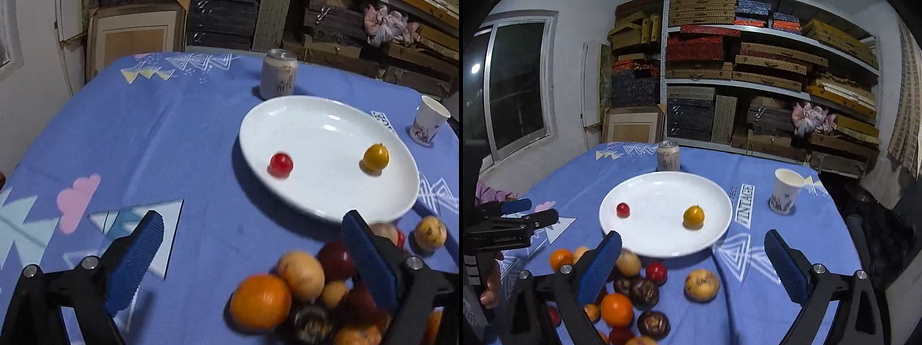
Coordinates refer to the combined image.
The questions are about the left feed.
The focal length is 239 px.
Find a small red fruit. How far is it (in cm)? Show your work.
Pixel: (281, 165)
Edges: (270, 159), (291, 172)
Span in the image = √((291 - 270)² + (172 - 159)²) = 25 px
Physical span ≈ 2.8 cm
Depth = focal length · physical span / span in the image = 239 · 2.8 / 25 = 26.8 cm
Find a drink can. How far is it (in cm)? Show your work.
Pixel: (279, 73)
Edges: (261, 72), (295, 77)
Span in the image = √((295 - 261)² + (77 - 72)²) = 34 px
Physical span ≈ 6.1 cm
Depth = focal length · physical span / span in the image = 239 · 6.1 / 34 = 42.9 cm
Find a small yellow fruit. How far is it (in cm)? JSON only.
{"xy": [376, 157], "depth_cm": 28.8}
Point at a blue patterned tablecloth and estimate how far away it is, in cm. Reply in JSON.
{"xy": [159, 142], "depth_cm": 31.5}
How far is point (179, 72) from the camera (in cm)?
49.4
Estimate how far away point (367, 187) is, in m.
0.28
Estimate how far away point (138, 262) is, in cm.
8.0
